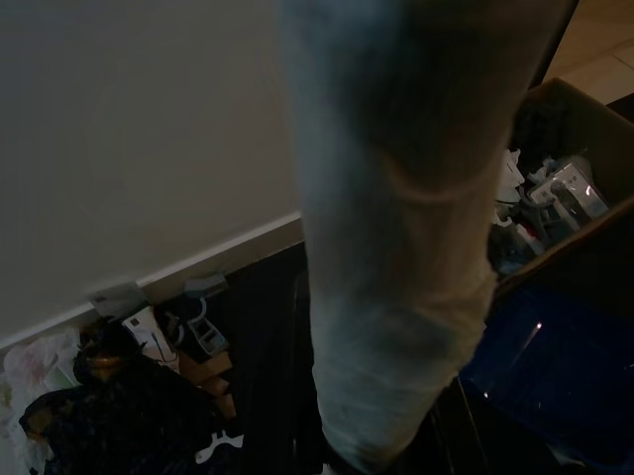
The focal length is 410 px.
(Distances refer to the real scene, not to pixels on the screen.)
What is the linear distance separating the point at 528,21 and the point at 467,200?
27 millimetres

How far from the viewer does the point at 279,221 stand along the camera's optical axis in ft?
2.391

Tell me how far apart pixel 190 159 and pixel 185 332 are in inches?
13.02

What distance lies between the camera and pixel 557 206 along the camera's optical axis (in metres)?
0.681

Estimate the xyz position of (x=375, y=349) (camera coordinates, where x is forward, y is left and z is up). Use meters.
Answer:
(0.060, -0.008, -0.017)

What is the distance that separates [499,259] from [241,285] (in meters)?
0.454

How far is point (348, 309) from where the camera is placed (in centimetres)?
5.9

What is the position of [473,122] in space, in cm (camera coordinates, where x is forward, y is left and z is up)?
(6.3, -2.4, 1.8)

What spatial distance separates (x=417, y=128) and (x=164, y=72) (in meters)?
0.438

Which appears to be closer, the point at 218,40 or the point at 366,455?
the point at 366,455

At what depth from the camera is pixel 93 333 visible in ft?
2.150

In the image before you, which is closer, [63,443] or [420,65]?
[420,65]

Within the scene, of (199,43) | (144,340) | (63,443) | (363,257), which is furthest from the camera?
(144,340)

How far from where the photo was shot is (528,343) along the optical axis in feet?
2.187

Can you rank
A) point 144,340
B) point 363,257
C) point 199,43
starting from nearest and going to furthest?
point 363,257 < point 199,43 < point 144,340

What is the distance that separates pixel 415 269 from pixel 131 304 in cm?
73.3

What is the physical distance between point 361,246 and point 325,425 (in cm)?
3.0

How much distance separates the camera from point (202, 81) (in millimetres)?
456

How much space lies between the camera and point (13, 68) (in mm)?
367

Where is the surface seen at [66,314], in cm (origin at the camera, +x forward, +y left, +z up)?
(67.6, 42.8, -13.4)

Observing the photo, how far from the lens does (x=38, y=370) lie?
2.156 ft

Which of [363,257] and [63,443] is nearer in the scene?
[363,257]

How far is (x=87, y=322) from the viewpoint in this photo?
69.0 centimetres
